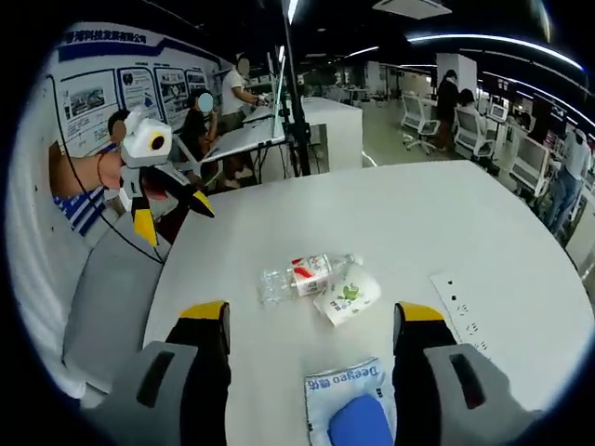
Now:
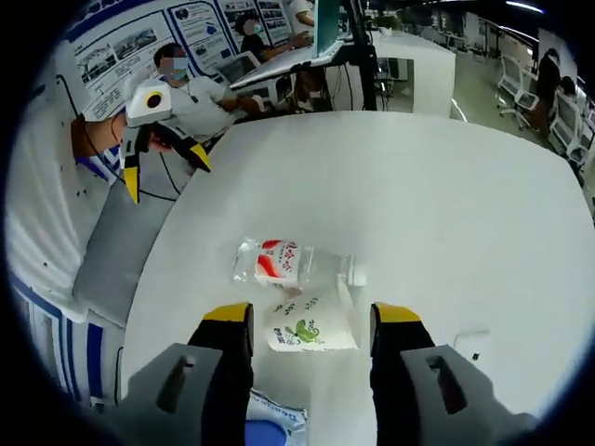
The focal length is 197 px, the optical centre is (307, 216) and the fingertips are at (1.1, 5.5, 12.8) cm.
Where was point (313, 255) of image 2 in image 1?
[328, 258]
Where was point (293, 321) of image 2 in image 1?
[340, 290]
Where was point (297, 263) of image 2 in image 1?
[322, 263]
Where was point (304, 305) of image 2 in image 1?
[341, 279]
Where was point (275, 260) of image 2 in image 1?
[307, 267]
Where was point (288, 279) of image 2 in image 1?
[320, 275]
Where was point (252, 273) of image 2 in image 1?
[289, 285]
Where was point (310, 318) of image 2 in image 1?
[349, 282]
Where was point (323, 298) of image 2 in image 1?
[351, 269]
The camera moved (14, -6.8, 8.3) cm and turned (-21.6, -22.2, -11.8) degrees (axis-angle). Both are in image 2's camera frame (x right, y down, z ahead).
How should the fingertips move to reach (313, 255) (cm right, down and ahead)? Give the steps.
In image 1: (328, 258)
Lens distortion: small
With the camera's turn undone = (328, 258) rotated by (21.6, 22.2, 11.8) degrees = (410, 195)
Shift in x = 410 − 313 = 97 px
Pixels from centre = 410 − 307 = 103 px
Depth = (focal length × move right − pixels from centre × move ahead) / shift = (197 × 14 − 103 × 8.3) / 97 = (2758 − 854.9) / 97 = 1903.1 / 97 = 19.6 cm
Right of the camera = (x − centre x) × depth / focal length = (313 − 307) × 19.6 / 197 = 0.6 cm
Down from the camera = (y − centre y) × depth / focal length = (255 − 216) × 19.6 / 197 = 3.9 cm
Offset = (right, down, depth) − fingertips = (0.6, 3.9, 19.6) − (1.1, 5.5, 12.8) = (-0.5, -1.6, 6.8) cm
If I closed now, would that point be between the fingertips? no
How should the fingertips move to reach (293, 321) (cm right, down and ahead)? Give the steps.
In image 1: (340, 290)
Lens distortion: small
With the camera's turn undone = (340, 290) rotated by (21.6, 22.2, 11.8) degrees = (412, 230)
Shift in x = 412 − 293 = 119 px
Pixels from centre = 412 − 307 = 105 px
Depth = (focal length × move right − pixels from centre × move ahead) / shift = (197 × 14 − 105 × 8.3) / 119 = (2758 − 871.5) / 119 = 1886.5 / 119 = 15.9 cm
Right of the camera ≈ -1.3 cm
Down from the camera ≈ 9.4 cm
Offset = (right, down, depth) − fingertips = (-1.3, 9.4, 15.9) − (1.1, 5.5, 12.8) = (-2.4, 3.9, 3.1) cm
If I closed now, would that point be between the fingertips? no
